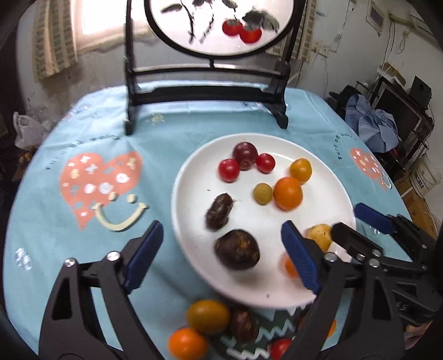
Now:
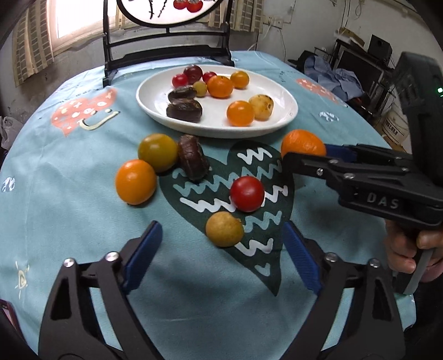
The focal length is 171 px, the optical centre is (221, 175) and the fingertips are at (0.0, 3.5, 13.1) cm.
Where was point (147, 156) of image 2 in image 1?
[199, 326]
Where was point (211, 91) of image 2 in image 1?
[276, 198]
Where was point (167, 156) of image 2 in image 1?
[218, 321]
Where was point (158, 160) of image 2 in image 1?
[208, 324]
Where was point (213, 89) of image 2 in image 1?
[278, 195]
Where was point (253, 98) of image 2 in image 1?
[319, 229]
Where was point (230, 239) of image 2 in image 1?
out of view
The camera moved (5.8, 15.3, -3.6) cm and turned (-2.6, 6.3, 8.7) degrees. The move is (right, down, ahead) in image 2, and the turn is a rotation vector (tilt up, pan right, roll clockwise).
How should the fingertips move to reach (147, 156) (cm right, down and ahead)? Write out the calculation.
In image 1: (199, 326)
Lens distortion: too large to triangulate
Depth ≈ 14.6 cm
Right of the camera ≈ -6.8 cm
Down from the camera ≈ -1.8 cm
From the fingertips = (right, down, depth) − fingertips = (-6.8, -1.8, 14.6) − (0.0, 3.5, 13.1) = (-6.8, -5.3, 1.5) cm
Between the fingers? no
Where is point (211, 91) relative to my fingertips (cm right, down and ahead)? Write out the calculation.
In image 1: (276, 198)
Lens distortion: too large to triangulate
Depth ≈ 25.5 cm
Right of the camera ≈ -1.6 cm
Down from the camera ≈ -13.8 cm
From the fingertips = (right, down, depth) − fingertips = (-1.6, -13.8, 25.5) − (0.0, 3.5, 13.1) = (-1.6, -17.3, 12.4) cm
Between the fingers? no
